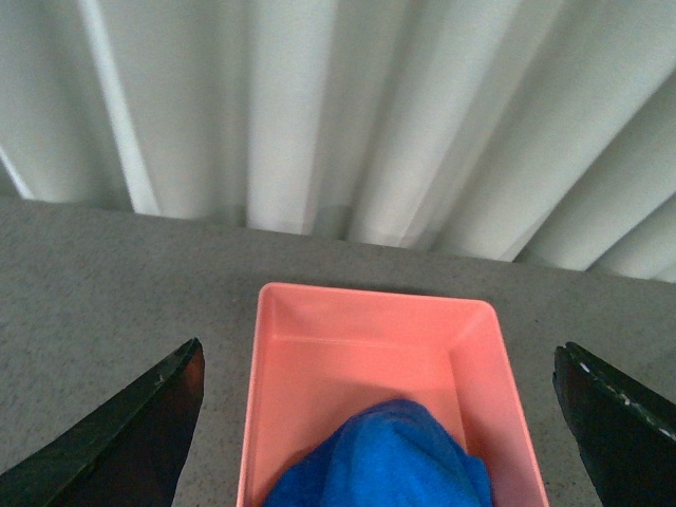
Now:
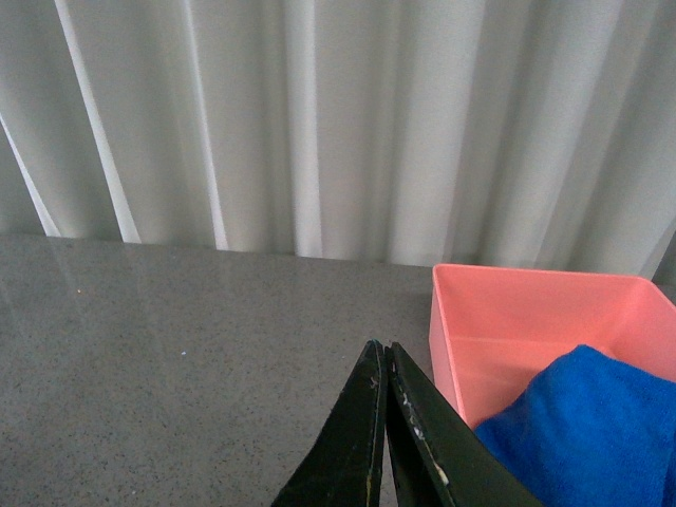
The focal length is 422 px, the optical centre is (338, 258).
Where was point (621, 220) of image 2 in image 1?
[495, 203]
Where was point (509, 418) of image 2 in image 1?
[316, 470]
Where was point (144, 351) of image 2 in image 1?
out of view
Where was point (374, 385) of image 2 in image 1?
on the gripper
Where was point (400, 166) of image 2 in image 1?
[249, 123]
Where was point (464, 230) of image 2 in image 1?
[329, 196]
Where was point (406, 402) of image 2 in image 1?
on the gripper
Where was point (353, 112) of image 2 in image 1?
[175, 50]
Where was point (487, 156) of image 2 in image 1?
[358, 122]
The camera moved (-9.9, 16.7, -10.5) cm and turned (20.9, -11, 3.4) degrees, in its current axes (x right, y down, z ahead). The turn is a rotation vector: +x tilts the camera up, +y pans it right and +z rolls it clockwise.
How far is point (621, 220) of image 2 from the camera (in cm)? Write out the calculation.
Same point in image 1: (495, 203)
Lens distortion: small
Corrected for the turn = (495, 203) rotated by (-20.9, 11, -3.4) degrees = (601, 349)
Disparity in y = 349 - 220 = 129 px
Pixels from centre = 349 - 258 = 91 px
Depth = (focal length × move down - pixels from centre × move ahead) / disparity = (422 × 16.7 - 91 × (-10.5)) / 129 = (7047.4 - (-955.5)) / 129 = 8002.9 / 129 = 62.0 cm
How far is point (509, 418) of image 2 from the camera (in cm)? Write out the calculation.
Same point in image 1: (316, 470)
Lens distortion: small
Corrected for the turn = (316, 470) rotated by (-20.9, 11, -3.4) degrees = (427, 724)
Disparity in y = 724 - 418 = 306 px
Pixels from centre = 724 - 258 = 466 px
Depth = (focal length × move down - pixels from centre × move ahead) / disparity = (422 × 16.7 - 466 × (-10.5)) / 306 = (7047.4 - (-4893)) / 306 = 11940.4 / 306 = 39.0 cm
